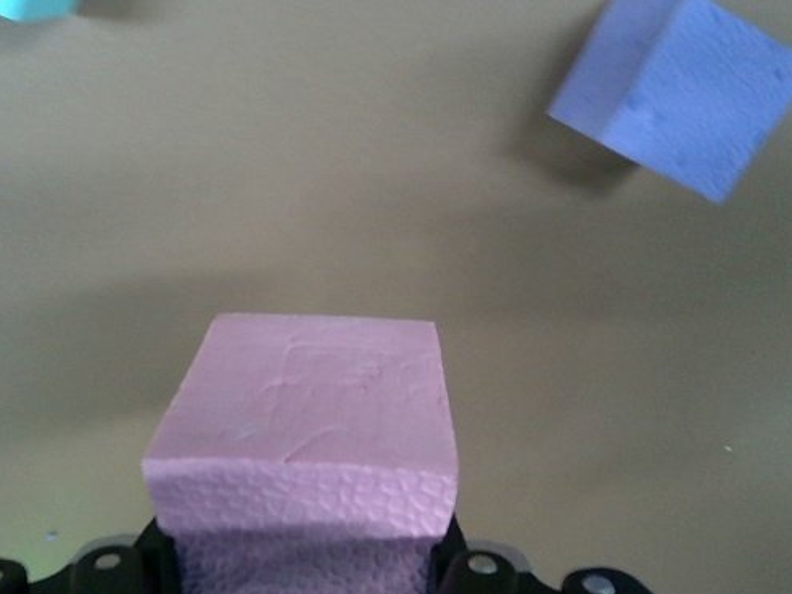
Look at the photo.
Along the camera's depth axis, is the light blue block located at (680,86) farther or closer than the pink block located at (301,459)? Farther
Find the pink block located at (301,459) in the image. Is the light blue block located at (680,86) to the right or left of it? Right
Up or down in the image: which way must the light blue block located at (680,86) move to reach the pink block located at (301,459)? Down
